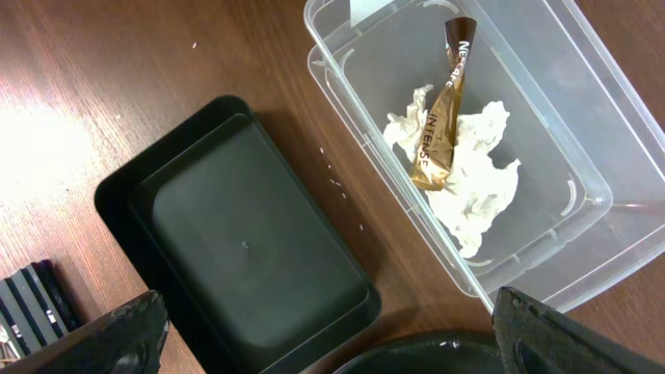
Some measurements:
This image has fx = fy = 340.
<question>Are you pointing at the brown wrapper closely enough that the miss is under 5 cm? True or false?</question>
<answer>false</answer>
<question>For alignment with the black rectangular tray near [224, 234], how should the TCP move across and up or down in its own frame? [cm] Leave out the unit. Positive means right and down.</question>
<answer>[-11.9, 13.7]</answer>
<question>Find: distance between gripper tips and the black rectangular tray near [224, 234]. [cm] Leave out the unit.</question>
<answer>30.0</answer>
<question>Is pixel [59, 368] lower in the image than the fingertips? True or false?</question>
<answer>true</answer>
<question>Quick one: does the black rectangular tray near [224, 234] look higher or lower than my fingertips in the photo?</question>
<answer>higher</answer>
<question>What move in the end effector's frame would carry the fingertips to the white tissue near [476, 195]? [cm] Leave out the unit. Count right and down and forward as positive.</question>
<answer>[14.4, 8.5, 23.1]</answer>
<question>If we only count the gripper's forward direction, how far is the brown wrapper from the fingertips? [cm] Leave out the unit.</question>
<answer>23.6</answer>
